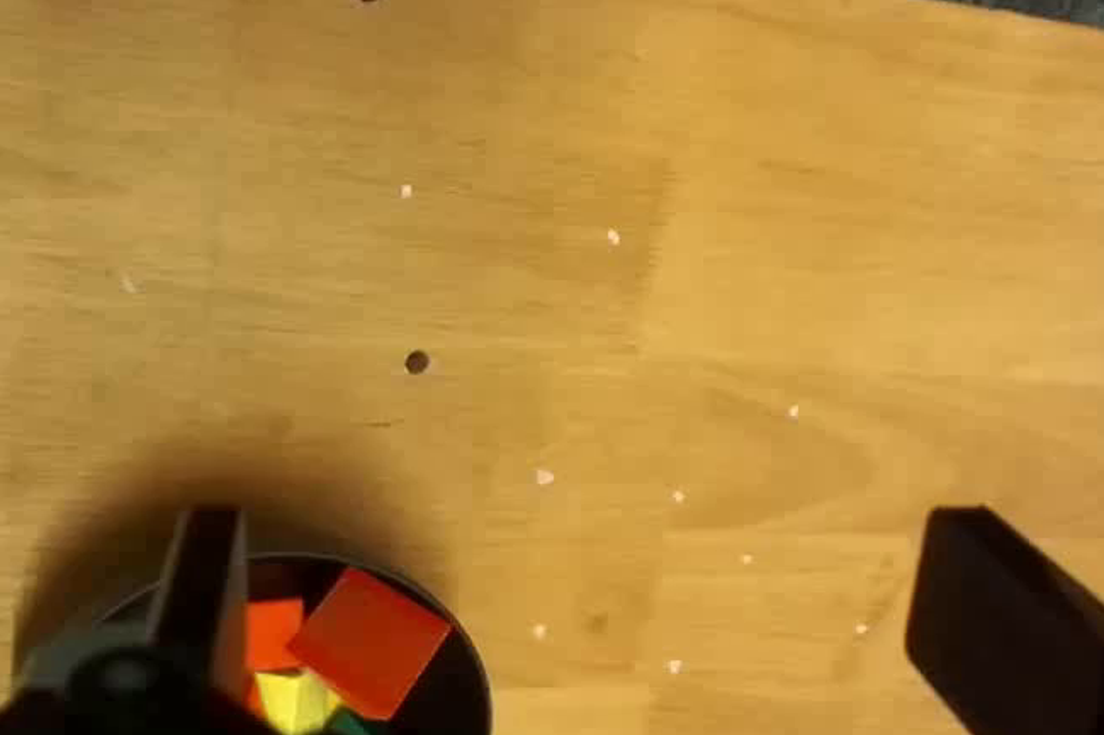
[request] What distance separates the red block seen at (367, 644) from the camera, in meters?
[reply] Maybe 0.440 m.
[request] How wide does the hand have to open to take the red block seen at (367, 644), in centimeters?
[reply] About 4.4 cm, judging by the image.
